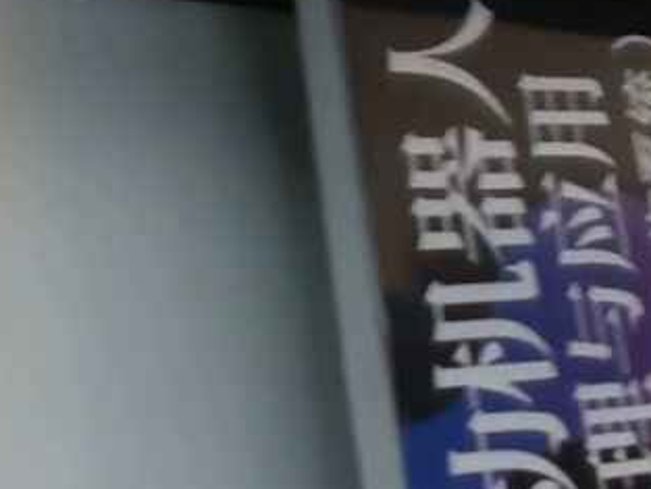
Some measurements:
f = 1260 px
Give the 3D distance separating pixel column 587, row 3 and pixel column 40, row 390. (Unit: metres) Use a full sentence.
The direct distance between pixel column 587, row 3 and pixel column 40, row 390 works out to 0.152 m.
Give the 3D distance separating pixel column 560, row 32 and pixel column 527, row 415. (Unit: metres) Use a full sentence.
The direct distance between pixel column 560, row 32 and pixel column 527, row 415 works out to 0.090 m.
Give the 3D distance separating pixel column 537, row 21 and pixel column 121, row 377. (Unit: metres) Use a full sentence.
The direct distance between pixel column 537, row 21 and pixel column 121, row 377 works out to 0.122 m.
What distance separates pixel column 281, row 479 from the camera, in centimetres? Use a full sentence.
The camera is separated from pixel column 281, row 479 by 29.3 cm.
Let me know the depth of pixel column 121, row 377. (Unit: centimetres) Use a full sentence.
From the lens, pixel column 121, row 377 is about 28.2 cm away.
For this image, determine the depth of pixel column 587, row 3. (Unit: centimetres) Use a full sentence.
The distance between the lens and pixel column 587, row 3 is 29.7 cm.
